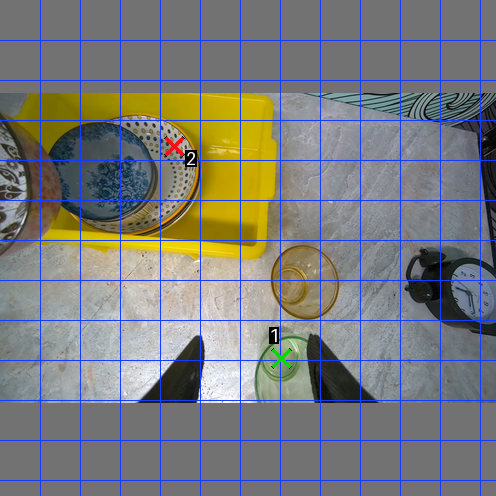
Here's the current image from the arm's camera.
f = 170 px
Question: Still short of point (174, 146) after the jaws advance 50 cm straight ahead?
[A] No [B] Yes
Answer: [A]

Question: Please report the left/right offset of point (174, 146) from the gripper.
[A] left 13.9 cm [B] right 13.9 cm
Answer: [A]

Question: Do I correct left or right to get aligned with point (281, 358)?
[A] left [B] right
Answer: [B]

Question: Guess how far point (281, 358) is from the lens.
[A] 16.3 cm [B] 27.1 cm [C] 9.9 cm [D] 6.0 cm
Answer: [B]

